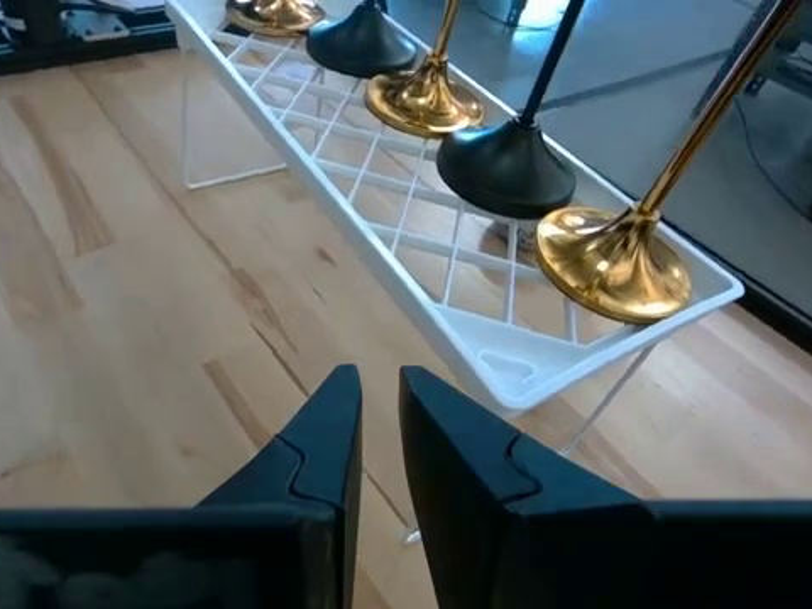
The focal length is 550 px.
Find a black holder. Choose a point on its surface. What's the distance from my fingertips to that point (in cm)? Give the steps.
Where the fingertips would meet: pixel (389, 398), depth ≈ 10.9 cm
Black holder: pixel (357, 44), depth ≈ 32.4 cm
Ahead = object depth - fingertip depth = 32.4 - 10.9 = 21.5 cm
Right of the fingertips ≈ 0.2 cm
Down from the fingertips ≈ -17.1 cm
Straight-line distance = √(ahead² + right² + down²) = √(21.5² + 0.2² + (-17.1)²) = 27.5 cm
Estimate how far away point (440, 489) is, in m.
0.082
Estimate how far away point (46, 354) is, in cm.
33.9
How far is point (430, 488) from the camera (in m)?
0.087
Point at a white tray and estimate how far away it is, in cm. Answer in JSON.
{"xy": [515, 362], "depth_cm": 19.5}
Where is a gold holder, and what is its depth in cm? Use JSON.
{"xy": [608, 263], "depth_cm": 21.6}
